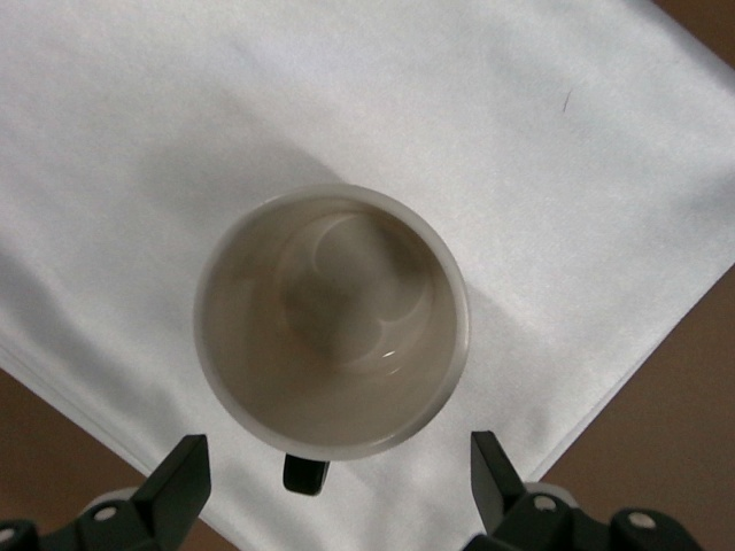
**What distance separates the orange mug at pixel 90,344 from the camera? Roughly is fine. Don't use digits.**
No orange mug in view

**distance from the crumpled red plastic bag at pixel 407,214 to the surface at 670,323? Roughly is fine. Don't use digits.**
No crumpled red plastic bag in this image

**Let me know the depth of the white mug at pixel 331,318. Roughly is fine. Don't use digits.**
Twenty-three centimetres

